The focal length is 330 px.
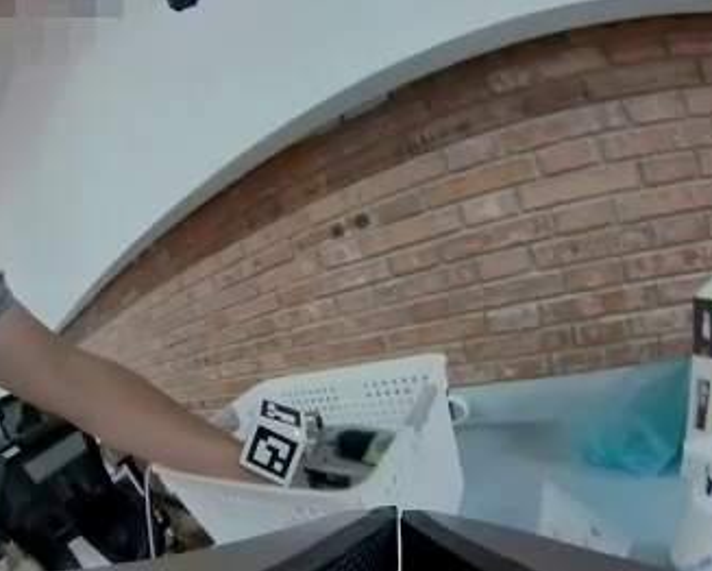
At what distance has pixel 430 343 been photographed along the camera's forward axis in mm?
757

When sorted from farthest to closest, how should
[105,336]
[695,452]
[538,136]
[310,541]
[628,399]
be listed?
1. [105,336]
2. [538,136]
3. [628,399]
4. [695,452]
5. [310,541]

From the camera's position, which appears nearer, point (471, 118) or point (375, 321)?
point (471, 118)

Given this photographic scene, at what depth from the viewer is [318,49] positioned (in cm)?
57.7

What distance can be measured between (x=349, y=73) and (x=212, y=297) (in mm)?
802

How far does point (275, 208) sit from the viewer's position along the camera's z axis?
87.4 centimetres

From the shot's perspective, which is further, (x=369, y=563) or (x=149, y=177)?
(x=149, y=177)

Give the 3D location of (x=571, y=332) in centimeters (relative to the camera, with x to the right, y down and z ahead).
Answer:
(45.0, 8.6, 59.5)

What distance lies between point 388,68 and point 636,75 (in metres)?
0.46

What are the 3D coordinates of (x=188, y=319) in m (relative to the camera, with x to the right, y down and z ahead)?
(-0.620, 0.109, 1.167)

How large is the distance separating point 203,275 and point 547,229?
1001 mm

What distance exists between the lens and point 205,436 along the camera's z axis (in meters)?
0.35

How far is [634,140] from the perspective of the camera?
474 millimetres

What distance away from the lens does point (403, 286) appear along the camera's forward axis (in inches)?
29.85

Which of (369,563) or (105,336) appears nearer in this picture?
(369,563)

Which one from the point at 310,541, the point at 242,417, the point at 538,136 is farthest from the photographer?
the point at 538,136

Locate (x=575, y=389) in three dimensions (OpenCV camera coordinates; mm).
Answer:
(439, 196, 546)

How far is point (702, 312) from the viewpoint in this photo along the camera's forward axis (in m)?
0.23

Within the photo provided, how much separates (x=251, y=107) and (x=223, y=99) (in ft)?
0.31

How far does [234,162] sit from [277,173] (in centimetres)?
13.1

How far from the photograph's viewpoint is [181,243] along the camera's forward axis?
1.08 m

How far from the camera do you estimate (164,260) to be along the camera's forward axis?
1.15 metres

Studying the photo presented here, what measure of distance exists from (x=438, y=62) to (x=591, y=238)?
0.44 m
